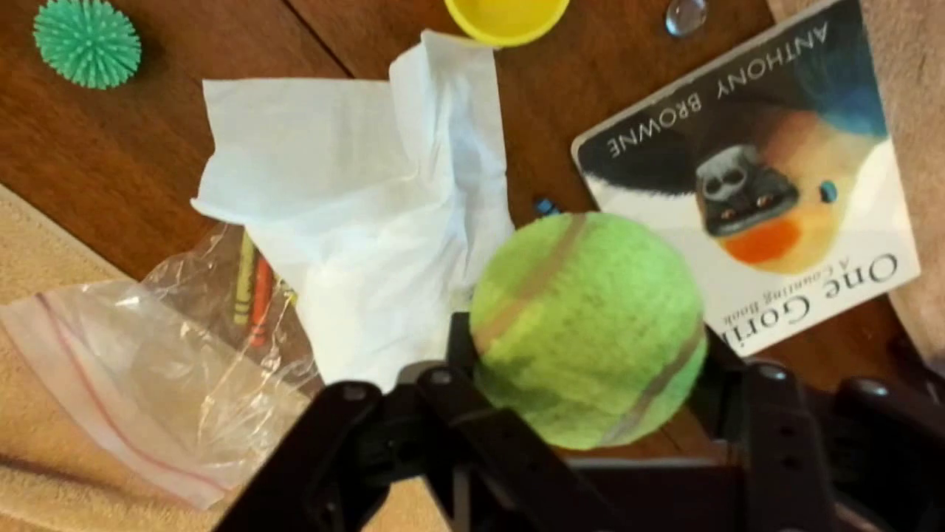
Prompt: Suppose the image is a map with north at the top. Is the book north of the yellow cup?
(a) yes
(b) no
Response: b

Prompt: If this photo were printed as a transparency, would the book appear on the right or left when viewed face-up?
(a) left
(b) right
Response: b

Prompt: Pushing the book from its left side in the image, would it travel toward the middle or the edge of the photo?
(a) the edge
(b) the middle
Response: a

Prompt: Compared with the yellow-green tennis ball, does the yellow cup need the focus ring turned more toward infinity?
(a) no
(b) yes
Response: b

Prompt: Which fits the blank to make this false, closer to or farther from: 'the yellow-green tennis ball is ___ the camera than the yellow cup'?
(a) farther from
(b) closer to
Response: a

